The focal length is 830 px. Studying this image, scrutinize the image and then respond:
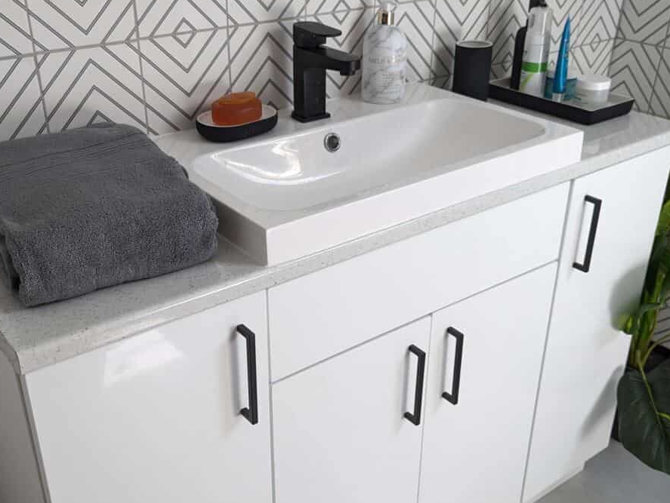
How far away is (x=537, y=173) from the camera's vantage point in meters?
1.56

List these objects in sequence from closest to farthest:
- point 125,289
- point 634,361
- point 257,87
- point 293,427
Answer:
point 125,289 → point 293,427 → point 257,87 → point 634,361

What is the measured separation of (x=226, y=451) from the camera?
4.20ft

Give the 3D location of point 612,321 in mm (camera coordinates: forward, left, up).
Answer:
(1970, -657, -166)

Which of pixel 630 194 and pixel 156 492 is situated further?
pixel 630 194

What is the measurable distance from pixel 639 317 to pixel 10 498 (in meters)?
1.45

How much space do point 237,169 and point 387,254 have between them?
1.08ft

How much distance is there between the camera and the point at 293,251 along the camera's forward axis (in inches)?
47.8

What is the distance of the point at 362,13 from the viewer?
178cm

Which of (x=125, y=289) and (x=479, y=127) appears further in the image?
(x=479, y=127)

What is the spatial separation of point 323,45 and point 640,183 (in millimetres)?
762

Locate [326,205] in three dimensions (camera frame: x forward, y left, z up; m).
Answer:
(1.25, 0.01, 0.07)

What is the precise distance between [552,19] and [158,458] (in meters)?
1.47

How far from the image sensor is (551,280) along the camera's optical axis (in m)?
1.74

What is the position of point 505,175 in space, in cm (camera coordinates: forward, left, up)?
(149, -30, 14)

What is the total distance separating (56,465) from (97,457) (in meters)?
0.06

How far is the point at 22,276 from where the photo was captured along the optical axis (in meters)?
1.04

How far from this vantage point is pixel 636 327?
2.04 metres

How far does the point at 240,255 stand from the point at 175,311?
0.15m

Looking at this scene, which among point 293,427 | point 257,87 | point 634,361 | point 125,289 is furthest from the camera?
point 634,361

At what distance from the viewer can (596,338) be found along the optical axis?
6.41 feet

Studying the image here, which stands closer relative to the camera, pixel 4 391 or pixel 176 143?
pixel 4 391

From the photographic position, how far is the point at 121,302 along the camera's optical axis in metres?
1.09
